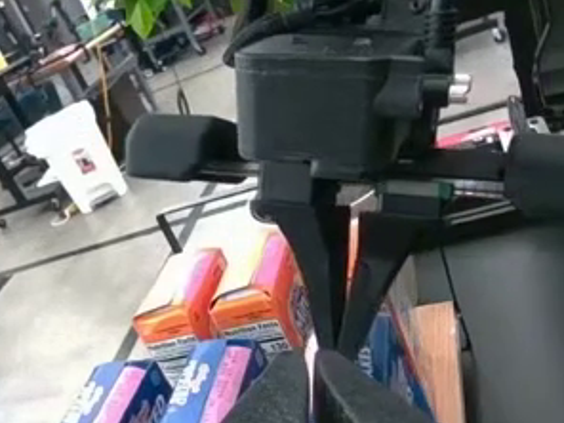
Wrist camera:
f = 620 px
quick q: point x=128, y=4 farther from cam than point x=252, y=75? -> Yes
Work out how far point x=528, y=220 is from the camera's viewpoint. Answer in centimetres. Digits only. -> 61
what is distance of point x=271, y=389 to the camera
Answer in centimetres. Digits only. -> 9
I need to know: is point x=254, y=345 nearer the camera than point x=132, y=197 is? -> Yes
